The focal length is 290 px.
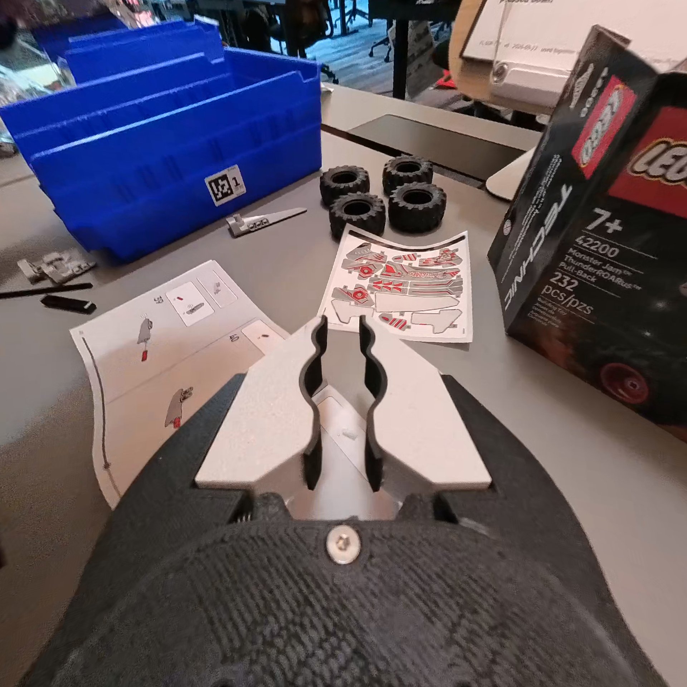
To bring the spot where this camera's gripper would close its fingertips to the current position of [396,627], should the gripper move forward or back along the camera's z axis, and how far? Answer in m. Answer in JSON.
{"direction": "back", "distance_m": 0.112}

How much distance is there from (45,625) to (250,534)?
6.90 inches

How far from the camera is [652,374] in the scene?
0.148 meters

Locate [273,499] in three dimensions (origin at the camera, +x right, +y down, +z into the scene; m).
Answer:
(-0.014, 0.032, 0.059)

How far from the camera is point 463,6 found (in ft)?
0.808

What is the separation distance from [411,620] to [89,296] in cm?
34.7

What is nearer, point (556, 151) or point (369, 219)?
point (556, 151)

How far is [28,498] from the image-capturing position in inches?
6.56

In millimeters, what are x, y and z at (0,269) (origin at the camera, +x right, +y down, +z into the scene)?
(-367, -79, 308)

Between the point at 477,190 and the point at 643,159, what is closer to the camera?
the point at 643,159

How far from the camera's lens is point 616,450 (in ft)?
0.514

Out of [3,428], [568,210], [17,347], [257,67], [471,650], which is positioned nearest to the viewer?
[471,650]

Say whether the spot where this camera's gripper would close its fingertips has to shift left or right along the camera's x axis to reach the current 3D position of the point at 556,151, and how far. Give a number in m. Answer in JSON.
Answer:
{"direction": "right", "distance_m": 0.120}

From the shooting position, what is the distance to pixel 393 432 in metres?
0.074

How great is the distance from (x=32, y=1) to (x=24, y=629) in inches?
61.00

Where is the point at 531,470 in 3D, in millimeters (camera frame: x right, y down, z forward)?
(43, 29, 66)

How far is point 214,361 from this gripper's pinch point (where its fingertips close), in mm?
108

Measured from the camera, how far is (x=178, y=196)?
287 millimetres

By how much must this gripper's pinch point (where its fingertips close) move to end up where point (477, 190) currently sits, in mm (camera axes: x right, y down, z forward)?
(150, -157, 170)

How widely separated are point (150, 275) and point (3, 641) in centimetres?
25.3

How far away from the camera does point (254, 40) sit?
309.1cm

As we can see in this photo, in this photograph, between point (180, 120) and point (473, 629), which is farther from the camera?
point (180, 120)

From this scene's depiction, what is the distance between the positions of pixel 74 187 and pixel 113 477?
0.740ft

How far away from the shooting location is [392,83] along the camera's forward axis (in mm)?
3001

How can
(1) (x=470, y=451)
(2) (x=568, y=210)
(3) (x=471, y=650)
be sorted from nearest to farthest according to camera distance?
(3) (x=471, y=650), (1) (x=470, y=451), (2) (x=568, y=210)

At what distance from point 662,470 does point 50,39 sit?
5.531ft

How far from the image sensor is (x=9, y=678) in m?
0.124
